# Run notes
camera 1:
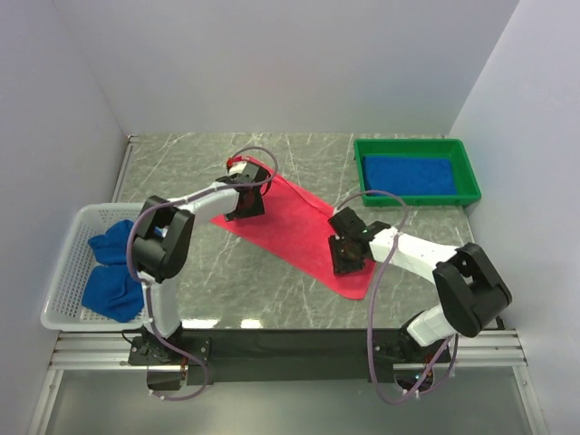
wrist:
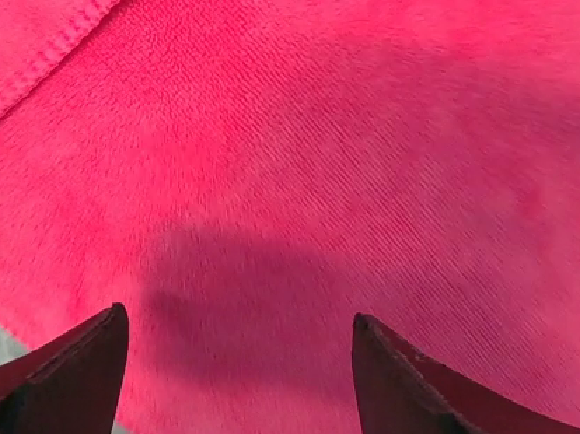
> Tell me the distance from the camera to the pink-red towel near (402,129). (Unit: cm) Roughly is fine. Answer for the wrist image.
15 centimetres
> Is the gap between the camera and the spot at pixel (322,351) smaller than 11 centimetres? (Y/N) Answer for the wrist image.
N
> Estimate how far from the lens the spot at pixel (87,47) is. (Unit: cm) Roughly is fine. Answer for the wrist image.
15 centimetres
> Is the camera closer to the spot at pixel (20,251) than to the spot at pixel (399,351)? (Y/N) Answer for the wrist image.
N
